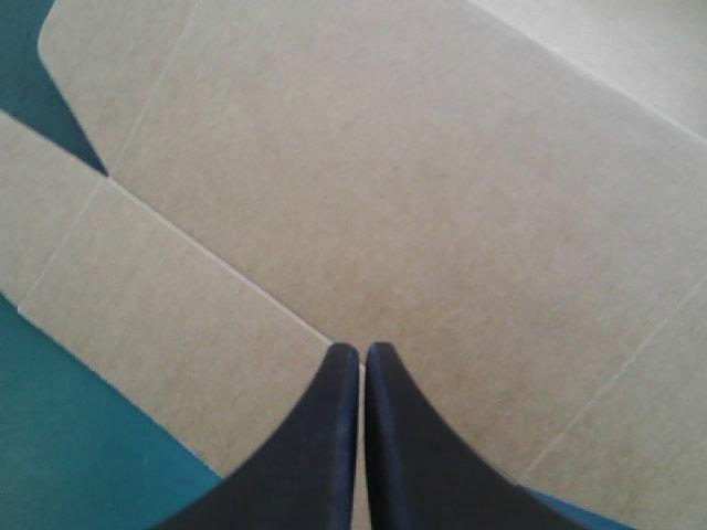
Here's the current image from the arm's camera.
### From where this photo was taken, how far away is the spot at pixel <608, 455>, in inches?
11.1 inches.

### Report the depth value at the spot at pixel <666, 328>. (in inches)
10.9 inches.

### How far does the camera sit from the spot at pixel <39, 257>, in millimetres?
334 millimetres.

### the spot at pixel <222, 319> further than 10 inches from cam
Yes.

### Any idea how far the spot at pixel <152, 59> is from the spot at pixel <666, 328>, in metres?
0.335 metres.

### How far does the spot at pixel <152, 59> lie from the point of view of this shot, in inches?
13.8 inches.

